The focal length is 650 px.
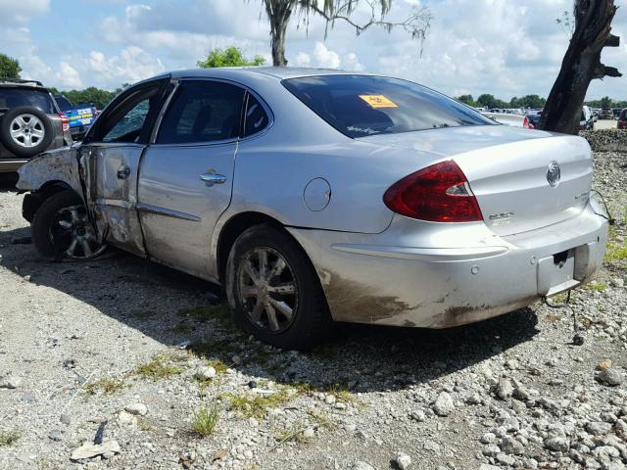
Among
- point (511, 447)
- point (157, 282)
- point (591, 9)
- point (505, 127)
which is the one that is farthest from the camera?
point (591, 9)

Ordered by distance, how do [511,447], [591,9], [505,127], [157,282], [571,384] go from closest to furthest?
[511,447] < [571,384] < [505,127] < [157,282] < [591,9]

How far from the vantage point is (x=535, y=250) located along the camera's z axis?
3.14 metres

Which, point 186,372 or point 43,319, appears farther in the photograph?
point 43,319

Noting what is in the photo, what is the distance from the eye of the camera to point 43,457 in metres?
2.67

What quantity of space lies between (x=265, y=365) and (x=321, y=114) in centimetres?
141

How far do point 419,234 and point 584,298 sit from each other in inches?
82.7

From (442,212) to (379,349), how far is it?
3.46ft

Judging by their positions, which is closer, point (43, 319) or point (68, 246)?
point (43, 319)

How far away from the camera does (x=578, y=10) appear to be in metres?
8.93

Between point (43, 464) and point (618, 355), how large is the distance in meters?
2.94

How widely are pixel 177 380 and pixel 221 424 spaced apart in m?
0.55

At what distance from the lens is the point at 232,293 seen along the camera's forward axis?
3.86m

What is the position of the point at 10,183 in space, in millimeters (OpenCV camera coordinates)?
(-5233, -888, 11203)

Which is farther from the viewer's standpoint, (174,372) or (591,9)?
(591,9)

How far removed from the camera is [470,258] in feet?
9.68

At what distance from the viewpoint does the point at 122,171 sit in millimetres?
4660

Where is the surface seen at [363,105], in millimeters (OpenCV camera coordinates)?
(289, -743, 3715)

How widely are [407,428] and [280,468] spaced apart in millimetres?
625

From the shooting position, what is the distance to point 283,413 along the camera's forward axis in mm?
3012

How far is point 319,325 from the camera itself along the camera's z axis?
345 centimetres

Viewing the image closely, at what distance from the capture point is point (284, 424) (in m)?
2.92

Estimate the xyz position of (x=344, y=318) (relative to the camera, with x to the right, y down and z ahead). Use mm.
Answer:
(159, 431, 3344)
